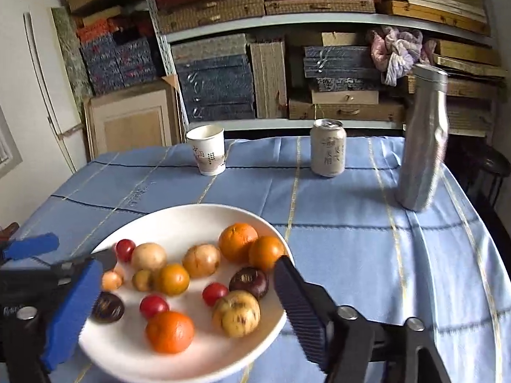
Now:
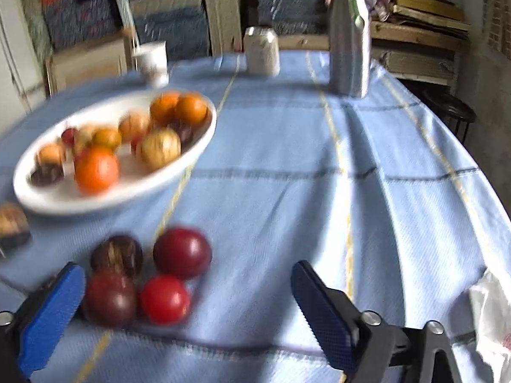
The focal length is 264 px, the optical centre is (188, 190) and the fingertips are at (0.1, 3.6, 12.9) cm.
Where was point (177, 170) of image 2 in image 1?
[260, 352]
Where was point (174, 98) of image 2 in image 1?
[246, 232]
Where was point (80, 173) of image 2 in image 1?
[154, 338]
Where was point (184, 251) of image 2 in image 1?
out of view
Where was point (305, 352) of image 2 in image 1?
out of view
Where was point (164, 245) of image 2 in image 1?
out of view
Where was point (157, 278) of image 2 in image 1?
out of view
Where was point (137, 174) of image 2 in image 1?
[213, 335]
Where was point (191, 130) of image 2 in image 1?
[267, 280]
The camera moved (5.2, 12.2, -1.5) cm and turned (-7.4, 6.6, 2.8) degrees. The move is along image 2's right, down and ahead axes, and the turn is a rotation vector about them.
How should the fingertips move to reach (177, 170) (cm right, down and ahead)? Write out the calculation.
Match in image 1: (260, 352)
Lens distortion: too large to triangulate
Estimated depth ≈ 21.8 cm
Right of the camera = (x - centre x) × depth / focal length = (177 - 188) × 21.8 / 264 = -0.9 cm
Down from the camera = (y - centre y) × depth / focal length = (170 - 190) × 21.8 / 264 = -1.7 cm
Offset = (right, down, depth) - fingertips = (-0.9, -1.7, 21.8) - (0.1, 3.6, 12.9) = (-1.0, -5.3, 8.9) cm
Is that point where the fingertips would close? no
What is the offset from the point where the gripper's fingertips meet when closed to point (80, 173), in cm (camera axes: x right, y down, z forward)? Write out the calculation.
Match in image 1: (154, 338)
Lens distortion: too large to triangulate
Estimated depth ≈ 23.1 cm
Right of the camera ≈ -10.1 cm
Down from the camera ≈ -1.6 cm
Offset = (right, down, depth) - fingertips = (-10.1, -1.6, 23.1) - (0.1, 3.6, 12.9) = (-10.2, -5.2, 10.2) cm
Is that point where the fingertips would close? no
